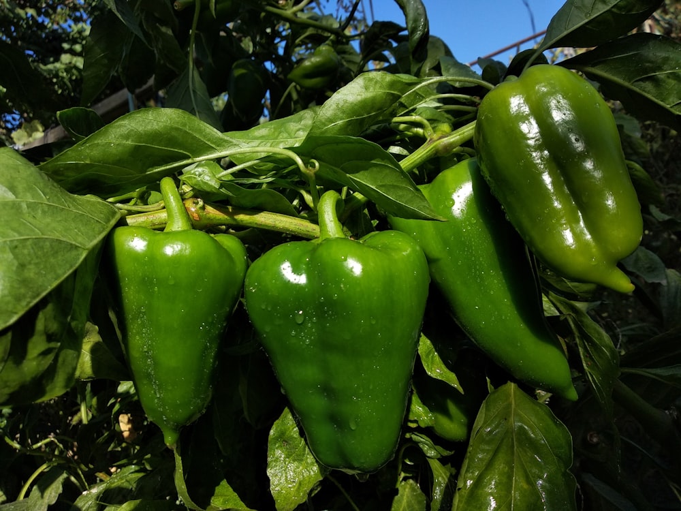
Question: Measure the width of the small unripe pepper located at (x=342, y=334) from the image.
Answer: 71 mm.

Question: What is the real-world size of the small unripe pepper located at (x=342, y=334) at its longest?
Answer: 127 mm.

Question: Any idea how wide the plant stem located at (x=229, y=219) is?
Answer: 9 mm.

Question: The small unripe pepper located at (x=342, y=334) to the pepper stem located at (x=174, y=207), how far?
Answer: 97 mm.

